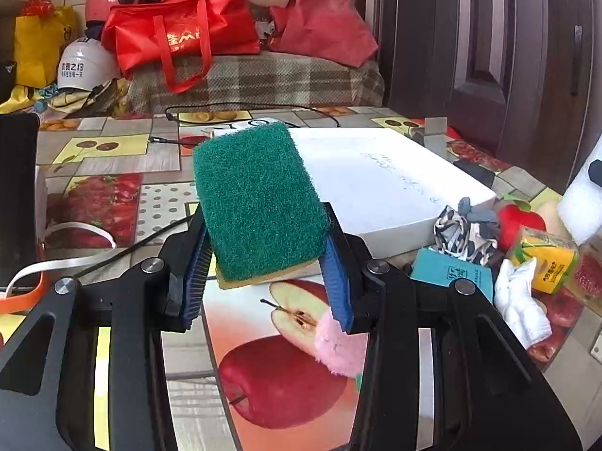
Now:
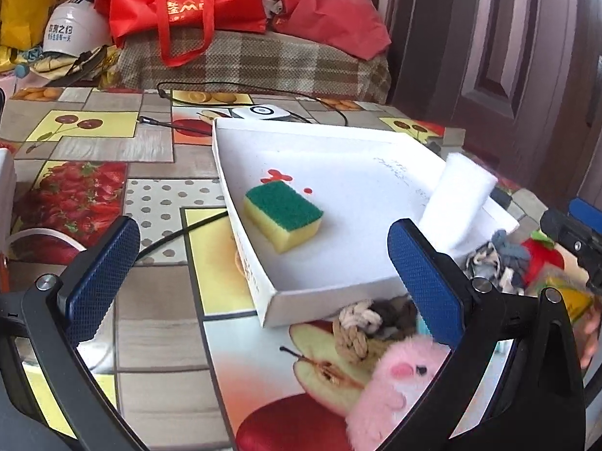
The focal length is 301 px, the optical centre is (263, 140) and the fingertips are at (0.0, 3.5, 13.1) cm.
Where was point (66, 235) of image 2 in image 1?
[93, 227]
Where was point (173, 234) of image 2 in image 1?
[178, 221]
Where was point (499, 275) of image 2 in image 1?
[463, 234]
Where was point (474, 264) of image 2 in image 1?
[438, 228]
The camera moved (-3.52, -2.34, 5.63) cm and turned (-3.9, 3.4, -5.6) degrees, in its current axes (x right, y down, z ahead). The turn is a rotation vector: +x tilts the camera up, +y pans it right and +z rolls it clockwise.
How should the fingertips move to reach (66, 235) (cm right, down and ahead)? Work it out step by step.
In image 1: (93, 227)
Lens distortion: too large to triangulate
Depth by eye ~ 18.3 cm
Right of the camera ~ -14.9 cm
Down from the camera ~ 7.2 cm
Offset = (right, down, depth) - fingertips = (-14.9, 7.2, 18.3) - (0.0, 3.5, 13.1) = (-14.9, 3.7, 5.2) cm
Between the fingers? no
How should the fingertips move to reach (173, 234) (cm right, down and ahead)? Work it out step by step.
In image 1: (178, 221)
Lens distortion: small
Without the rotation = (178, 221) rotated by (3.9, -3.4, 5.6) degrees = (153, 191)
Parallax in y = 191 - 234 = -43 px
Pixels from centre = 191 - 140 = 51 px
Depth = (focal length * move down - pixels from centre * move ahead) / parallax = (301 * (-2.34) - 51 * 5.63) / (-43) = (-704.34 - 287.13) / (-43) = -991.47 / (-43) = 23.1 cm
Right of the camera ~ -7.4 cm
Down from the camera ~ 7.7 cm
Offset = (right, down, depth) - fingertips = (-7.4, 7.7, 23.1) - (0.0, 3.5, 13.1) = (-7.4, 4.2, 10.0) cm
Between the fingers? no
